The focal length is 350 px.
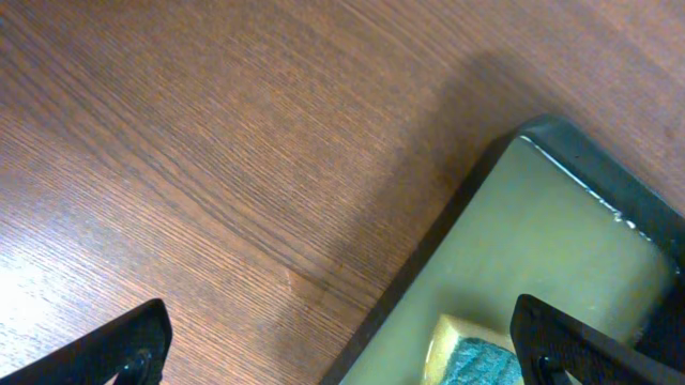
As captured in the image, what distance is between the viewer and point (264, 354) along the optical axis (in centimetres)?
23.0

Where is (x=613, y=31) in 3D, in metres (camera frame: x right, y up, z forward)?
(0.195, 0.117, 0.249)

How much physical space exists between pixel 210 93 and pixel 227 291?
12.7cm

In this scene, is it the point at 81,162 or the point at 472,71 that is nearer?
the point at 81,162

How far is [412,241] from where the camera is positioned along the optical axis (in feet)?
0.781

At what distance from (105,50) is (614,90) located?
1.135 feet

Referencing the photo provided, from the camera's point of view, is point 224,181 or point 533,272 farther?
point 533,272

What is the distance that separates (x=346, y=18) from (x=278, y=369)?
9.32 inches

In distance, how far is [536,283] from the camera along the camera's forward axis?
9.71 inches

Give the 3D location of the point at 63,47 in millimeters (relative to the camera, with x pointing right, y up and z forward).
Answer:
(-169, 88, 207)

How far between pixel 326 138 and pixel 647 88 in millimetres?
240

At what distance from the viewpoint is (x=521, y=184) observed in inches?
9.50

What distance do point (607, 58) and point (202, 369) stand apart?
13.99 inches

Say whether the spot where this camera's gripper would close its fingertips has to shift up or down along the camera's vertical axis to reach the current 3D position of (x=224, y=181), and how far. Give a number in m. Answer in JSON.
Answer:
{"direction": "up", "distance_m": 0.041}

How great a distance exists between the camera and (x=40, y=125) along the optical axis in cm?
20.8

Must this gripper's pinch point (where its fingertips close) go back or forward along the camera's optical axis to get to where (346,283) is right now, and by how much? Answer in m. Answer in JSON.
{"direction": "forward", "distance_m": 0.139}

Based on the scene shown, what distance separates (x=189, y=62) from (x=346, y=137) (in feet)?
0.356

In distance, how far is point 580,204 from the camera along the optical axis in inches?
9.73

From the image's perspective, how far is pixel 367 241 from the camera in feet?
0.769

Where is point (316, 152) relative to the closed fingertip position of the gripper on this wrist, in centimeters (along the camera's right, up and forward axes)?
(-1.7, 6.0, 13.3)

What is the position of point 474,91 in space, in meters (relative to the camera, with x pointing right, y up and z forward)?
(0.090, 0.070, 0.238)

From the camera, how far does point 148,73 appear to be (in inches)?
8.41

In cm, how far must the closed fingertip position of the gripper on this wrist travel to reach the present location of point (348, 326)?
15.2

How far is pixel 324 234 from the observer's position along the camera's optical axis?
9.09 inches
